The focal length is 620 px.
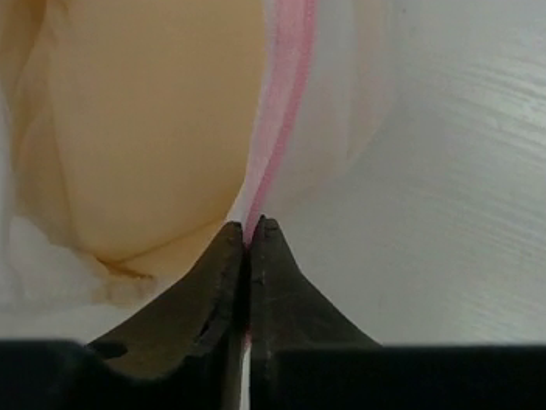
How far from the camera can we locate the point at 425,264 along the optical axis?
9.93 inches

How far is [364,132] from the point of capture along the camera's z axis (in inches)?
9.48

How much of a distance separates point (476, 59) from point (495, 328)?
10.8 centimetres

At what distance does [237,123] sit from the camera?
8.25 inches

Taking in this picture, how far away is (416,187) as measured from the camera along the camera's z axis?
0.247 m

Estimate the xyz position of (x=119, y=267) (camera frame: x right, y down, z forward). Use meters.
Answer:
(-0.057, 0.023, 0.232)

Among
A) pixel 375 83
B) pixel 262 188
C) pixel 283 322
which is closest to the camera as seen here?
pixel 283 322

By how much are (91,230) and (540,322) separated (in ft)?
0.586

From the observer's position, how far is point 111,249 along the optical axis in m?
0.225

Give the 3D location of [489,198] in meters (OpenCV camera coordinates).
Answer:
(0.085, -0.003, 0.242)

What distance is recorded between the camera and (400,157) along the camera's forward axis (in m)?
0.246

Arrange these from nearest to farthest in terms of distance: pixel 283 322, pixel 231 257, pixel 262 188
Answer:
1. pixel 283 322
2. pixel 231 257
3. pixel 262 188

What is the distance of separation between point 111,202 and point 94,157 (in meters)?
0.017

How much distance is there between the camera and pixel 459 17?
23.1cm

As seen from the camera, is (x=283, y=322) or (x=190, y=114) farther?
(x=190, y=114)

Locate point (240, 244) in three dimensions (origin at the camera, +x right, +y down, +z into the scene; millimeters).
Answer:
(-7, 8, 126)

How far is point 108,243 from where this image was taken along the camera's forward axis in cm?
22.4

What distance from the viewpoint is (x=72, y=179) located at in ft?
0.732

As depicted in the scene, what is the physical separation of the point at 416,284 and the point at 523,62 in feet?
0.320

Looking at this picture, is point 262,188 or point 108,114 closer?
point 262,188

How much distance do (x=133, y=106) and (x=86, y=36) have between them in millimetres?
32
